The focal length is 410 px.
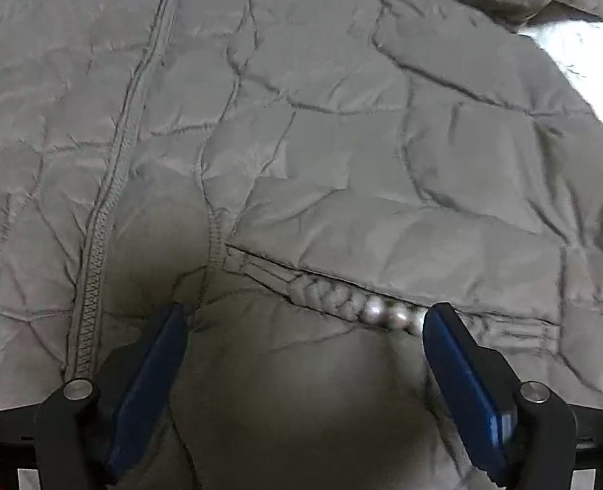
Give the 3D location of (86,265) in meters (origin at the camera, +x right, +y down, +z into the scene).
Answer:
(-0.095, 0.011, 0.166)

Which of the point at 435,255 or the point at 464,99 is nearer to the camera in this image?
the point at 435,255

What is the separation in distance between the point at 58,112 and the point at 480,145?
242 millimetres

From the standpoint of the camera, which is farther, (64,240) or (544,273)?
(64,240)

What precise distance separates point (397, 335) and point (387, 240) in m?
0.037

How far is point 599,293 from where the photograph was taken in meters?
0.145

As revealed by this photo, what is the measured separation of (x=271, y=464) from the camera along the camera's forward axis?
4.93 inches

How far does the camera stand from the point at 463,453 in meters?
0.129

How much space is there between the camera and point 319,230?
162 millimetres

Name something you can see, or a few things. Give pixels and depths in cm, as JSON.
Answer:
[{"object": "pearl-trimmed pocket", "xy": [385, 311], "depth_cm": 14.9}, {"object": "grey-green quilted hooded coat", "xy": [311, 109], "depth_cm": 19.7}]

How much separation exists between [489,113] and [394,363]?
0.427 ft

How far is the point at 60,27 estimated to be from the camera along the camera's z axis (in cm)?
26.2

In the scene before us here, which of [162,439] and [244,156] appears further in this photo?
[244,156]

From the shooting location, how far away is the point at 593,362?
131 millimetres

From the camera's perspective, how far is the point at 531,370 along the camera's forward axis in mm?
136

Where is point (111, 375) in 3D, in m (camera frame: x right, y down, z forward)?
(-0.041, 0.029, 0.080)

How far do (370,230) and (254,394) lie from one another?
0.076 m

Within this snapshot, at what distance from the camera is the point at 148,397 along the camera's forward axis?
0.083 meters
